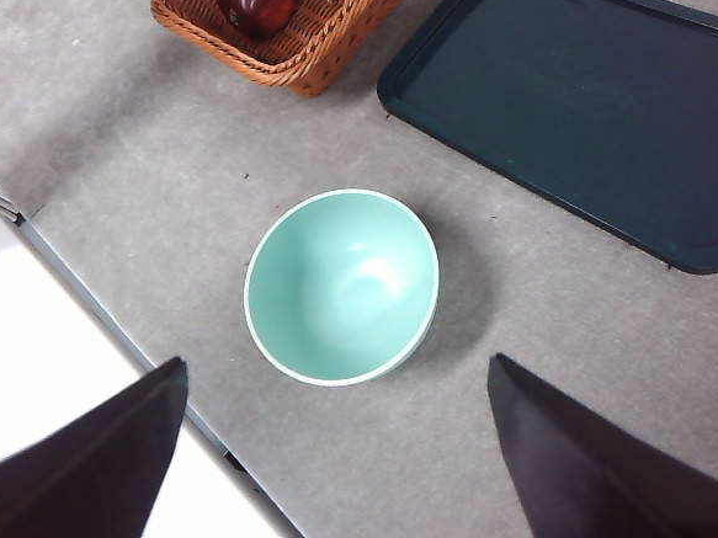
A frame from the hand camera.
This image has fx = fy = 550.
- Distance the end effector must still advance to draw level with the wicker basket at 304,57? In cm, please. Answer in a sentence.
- The gripper's remaining advance to be level with the wicker basket at 304,57 is 31.0 cm.
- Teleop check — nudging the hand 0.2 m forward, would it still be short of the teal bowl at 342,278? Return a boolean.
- true
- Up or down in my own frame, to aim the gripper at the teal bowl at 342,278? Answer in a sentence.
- For pointing at the teal bowl at 342,278, the required vertical shift in the end effector's frame is down.
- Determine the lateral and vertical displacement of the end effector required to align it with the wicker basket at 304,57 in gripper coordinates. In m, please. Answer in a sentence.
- To center the wicker basket at 304,57 on the tool axis, the gripper moves 0.023 m to the left and 0.051 m up.
